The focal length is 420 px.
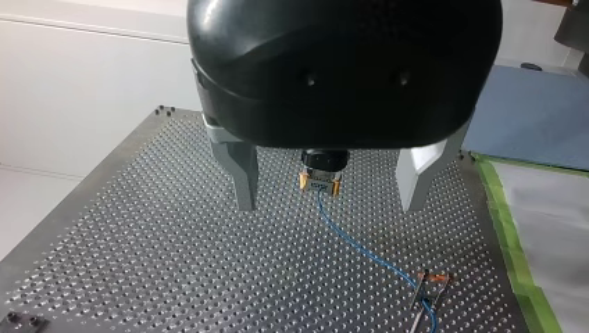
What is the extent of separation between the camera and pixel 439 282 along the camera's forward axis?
2.243 ft

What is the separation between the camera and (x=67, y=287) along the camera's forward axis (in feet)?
1.969

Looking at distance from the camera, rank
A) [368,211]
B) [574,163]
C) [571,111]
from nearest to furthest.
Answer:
[368,211] < [574,163] < [571,111]

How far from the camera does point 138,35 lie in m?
1.509

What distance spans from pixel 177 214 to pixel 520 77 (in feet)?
4.086

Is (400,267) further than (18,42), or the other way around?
(18,42)

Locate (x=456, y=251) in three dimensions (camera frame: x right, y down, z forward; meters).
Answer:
(0.278, 0.128, 0.750)

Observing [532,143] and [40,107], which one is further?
[40,107]

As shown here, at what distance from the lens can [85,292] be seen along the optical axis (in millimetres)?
597

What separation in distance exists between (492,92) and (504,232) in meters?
0.669

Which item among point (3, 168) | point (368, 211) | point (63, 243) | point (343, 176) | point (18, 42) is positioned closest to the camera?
point (63, 243)

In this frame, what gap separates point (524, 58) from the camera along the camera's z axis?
153.4 cm

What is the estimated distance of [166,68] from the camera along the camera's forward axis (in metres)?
1.561

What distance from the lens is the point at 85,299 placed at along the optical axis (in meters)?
0.588

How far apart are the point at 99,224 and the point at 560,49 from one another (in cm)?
158.2

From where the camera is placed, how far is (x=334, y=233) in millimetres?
758

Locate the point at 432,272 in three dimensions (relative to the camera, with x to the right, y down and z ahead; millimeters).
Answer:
(221, 154, 701)

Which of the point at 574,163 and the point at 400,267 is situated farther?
the point at 574,163

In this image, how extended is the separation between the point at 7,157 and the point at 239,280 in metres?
1.752

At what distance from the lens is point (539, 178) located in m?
1.009

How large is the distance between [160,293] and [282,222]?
247 millimetres

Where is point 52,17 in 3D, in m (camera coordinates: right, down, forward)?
(-0.900, -0.592, 1.539)

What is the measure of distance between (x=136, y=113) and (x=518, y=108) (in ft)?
4.478
